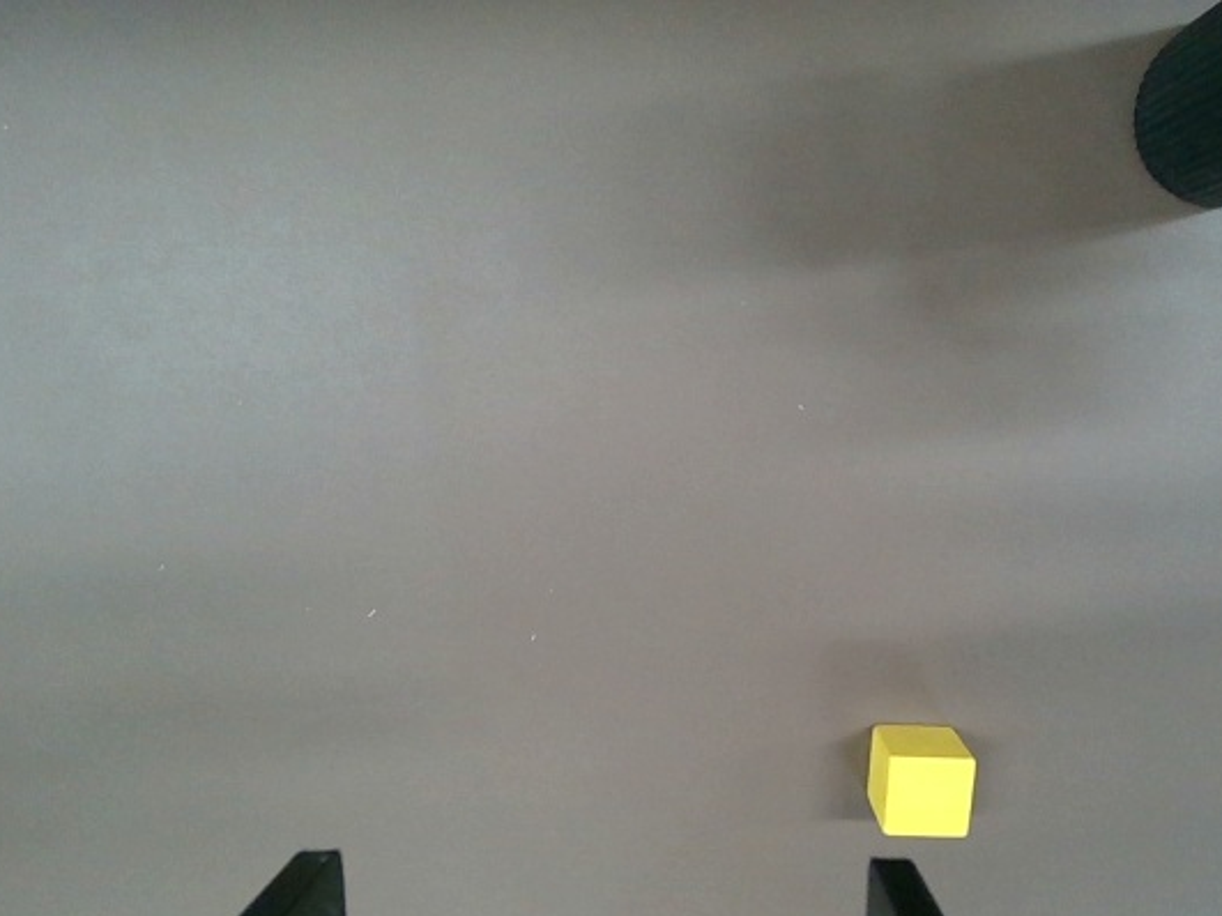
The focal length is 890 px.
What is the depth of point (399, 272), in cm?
50.0
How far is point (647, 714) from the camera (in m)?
0.55
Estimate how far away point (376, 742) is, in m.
0.56
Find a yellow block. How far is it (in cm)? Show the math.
Location: (921, 781)
Edges: (921, 723), (921, 836)
Size in the image = 836 - 723 = 113 px
True size ≈ 6.8 cm
Distance = focal length * true size / size in the image = 890 * 6.8 / 113 = 53.6 cm
